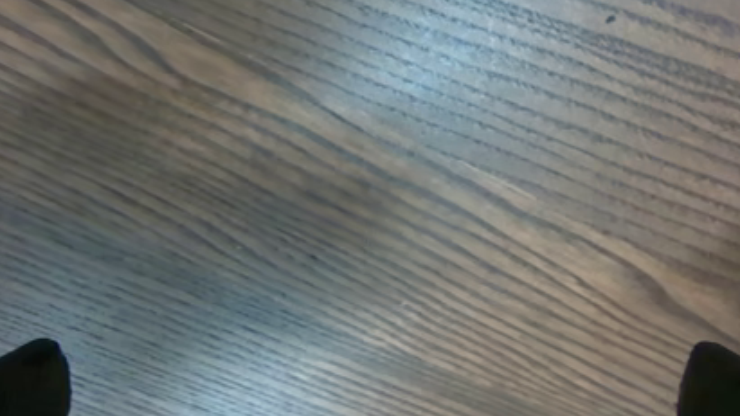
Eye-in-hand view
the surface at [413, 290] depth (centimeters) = 21
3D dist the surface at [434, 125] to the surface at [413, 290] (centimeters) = 6
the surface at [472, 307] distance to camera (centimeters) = 22
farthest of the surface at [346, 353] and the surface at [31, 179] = surface at [346, 353]
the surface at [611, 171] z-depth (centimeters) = 21
